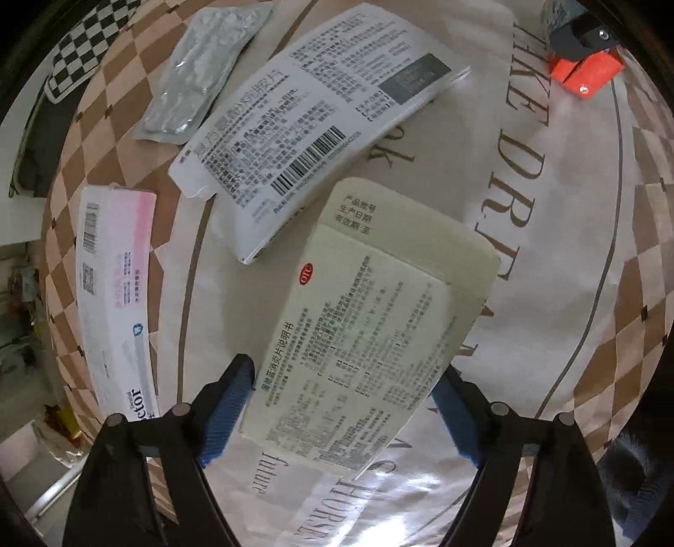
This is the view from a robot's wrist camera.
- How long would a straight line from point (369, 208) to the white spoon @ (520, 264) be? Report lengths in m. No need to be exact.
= Not in frame
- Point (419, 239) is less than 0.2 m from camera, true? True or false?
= True
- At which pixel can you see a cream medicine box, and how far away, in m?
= (371, 320), 0.08 m
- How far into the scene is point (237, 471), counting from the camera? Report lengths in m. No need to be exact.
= 0.14
